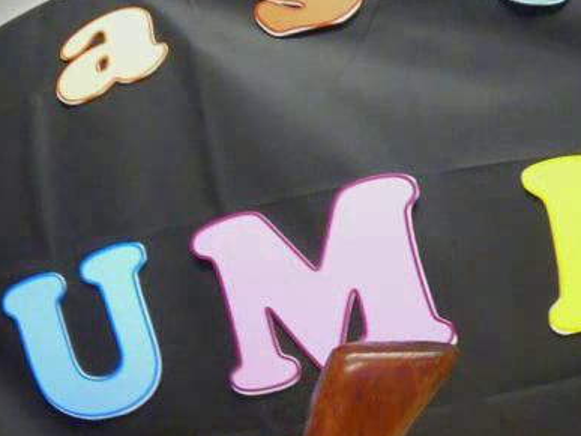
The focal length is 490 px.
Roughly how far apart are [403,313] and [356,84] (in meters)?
0.41

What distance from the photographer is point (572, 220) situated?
0.65 m

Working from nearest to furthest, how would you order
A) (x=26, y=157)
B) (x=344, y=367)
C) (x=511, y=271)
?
(x=344, y=367)
(x=511, y=271)
(x=26, y=157)

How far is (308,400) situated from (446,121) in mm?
532

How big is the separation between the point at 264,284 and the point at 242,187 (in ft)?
0.57

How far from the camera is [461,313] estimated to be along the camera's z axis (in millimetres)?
652

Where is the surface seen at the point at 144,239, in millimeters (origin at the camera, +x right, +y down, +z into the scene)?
(-239, 32, 774)

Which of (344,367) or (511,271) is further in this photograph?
(511,271)

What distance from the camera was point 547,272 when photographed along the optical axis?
641 mm

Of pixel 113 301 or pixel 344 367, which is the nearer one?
pixel 344 367

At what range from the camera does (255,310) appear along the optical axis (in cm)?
71.3

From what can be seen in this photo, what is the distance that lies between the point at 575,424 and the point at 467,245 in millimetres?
361

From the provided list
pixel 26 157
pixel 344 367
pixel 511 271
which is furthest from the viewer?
pixel 26 157

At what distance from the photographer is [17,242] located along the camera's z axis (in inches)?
32.77

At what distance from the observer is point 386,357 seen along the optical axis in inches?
3.69

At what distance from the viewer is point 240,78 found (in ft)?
2.58

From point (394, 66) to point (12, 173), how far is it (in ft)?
2.43

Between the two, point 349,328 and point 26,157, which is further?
point 26,157

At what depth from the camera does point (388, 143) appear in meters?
0.72

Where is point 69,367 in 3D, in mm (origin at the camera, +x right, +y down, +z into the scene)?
(-401, 276, 760)

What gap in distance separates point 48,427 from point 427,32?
104.8 cm

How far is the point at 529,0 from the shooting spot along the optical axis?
73.3cm

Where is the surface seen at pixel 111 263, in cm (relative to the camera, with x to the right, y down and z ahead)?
(-30.0, 7.4, 77.3)
